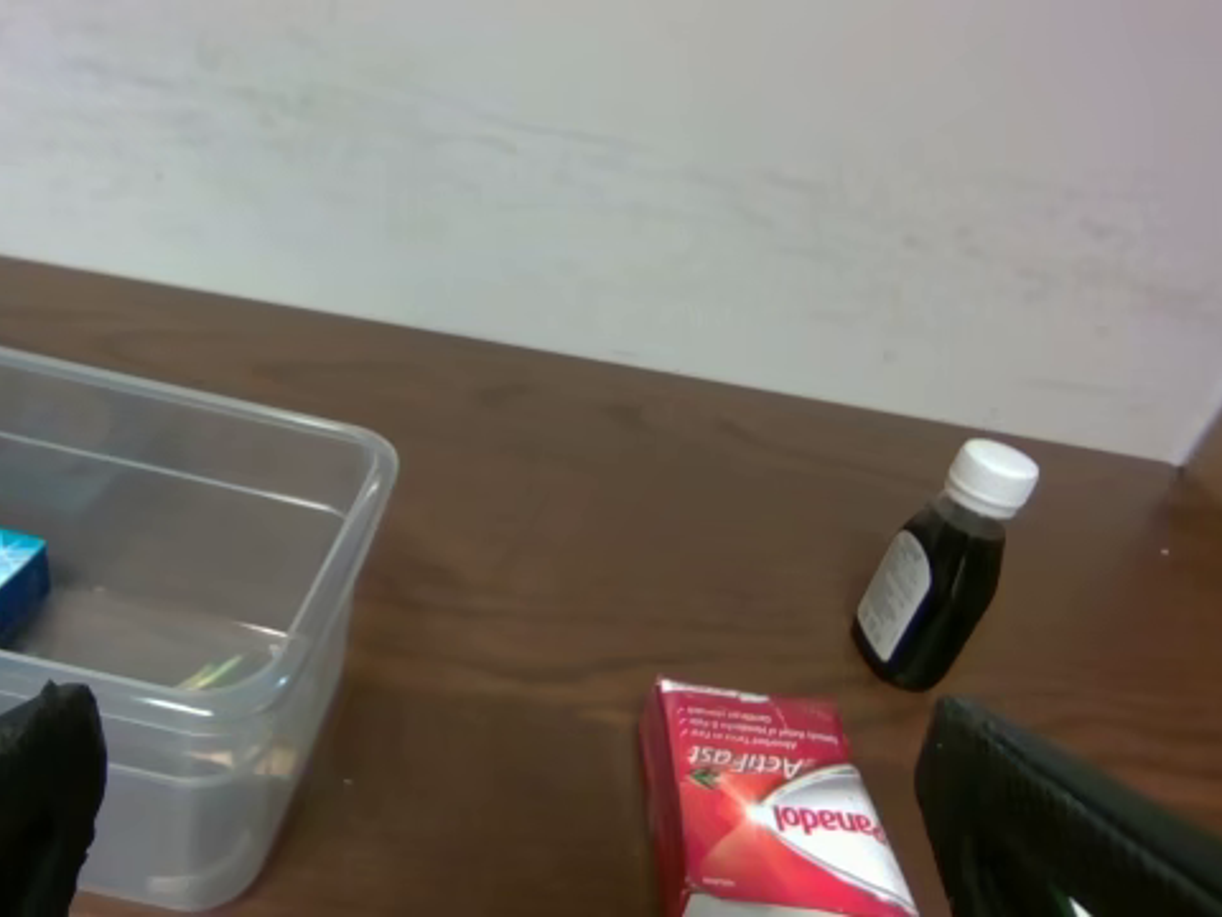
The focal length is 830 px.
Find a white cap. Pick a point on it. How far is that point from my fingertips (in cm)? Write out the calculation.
Where the fingertips would meet: pixel (507, 758), depth ≈ 9.5 cm
White cap: pixel (994, 472), depth ≈ 32.6 cm
Ahead = object depth − fingertip depth = 32.6 − 9.5 = 23.1 cm
Right of the fingertips ≈ 19.2 cm
Down from the fingertips ≈ -2.8 cm
Straight-line distance = √(ahead² + right² + down²) = √(23.1² + 19.2² + (-2.8)²) = 30.2 cm
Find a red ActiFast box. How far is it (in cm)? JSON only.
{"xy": [767, 836], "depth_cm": 24.7}
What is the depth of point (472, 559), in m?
0.393
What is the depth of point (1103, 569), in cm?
49.2
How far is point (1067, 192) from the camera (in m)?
0.548
